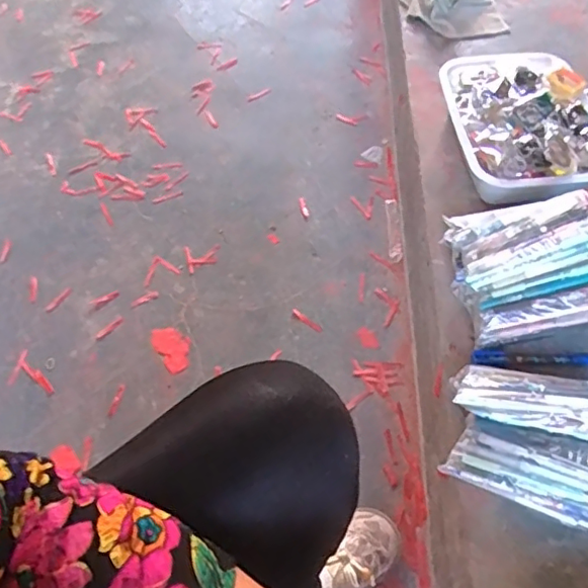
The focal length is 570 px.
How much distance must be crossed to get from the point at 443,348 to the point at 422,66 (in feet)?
1.889

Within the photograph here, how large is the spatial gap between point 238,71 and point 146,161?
0.341 m

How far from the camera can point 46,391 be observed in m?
0.901

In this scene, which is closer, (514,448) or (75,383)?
(514,448)

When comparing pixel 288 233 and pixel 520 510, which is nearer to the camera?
pixel 520 510

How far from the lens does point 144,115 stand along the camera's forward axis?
1.227 meters

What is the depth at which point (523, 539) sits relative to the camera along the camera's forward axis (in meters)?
0.591

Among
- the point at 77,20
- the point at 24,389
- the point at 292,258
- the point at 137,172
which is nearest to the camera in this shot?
the point at 24,389

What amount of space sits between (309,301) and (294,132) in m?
0.420

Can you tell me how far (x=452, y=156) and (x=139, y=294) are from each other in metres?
0.573

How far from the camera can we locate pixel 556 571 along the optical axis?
1.879ft

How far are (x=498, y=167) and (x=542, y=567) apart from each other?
19.46 inches

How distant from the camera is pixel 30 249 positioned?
3.456 feet

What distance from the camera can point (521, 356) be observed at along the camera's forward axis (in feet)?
2.248

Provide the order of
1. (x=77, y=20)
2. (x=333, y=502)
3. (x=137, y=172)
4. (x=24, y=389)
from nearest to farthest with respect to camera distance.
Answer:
1. (x=333, y=502)
2. (x=24, y=389)
3. (x=137, y=172)
4. (x=77, y=20)

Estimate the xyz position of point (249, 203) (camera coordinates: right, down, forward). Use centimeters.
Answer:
(-8.5, -17.3, 108.0)

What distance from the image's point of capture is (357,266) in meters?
1.002

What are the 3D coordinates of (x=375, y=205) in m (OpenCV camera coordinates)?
(0.155, -0.167, 1.064)

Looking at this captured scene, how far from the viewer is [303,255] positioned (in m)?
1.013

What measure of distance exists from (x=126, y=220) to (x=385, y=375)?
22.10 inches

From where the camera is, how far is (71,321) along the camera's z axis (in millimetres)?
962

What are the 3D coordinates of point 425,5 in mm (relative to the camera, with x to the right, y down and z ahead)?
(252, -553, 1061)

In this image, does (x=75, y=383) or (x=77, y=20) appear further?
(x=77, y=20)
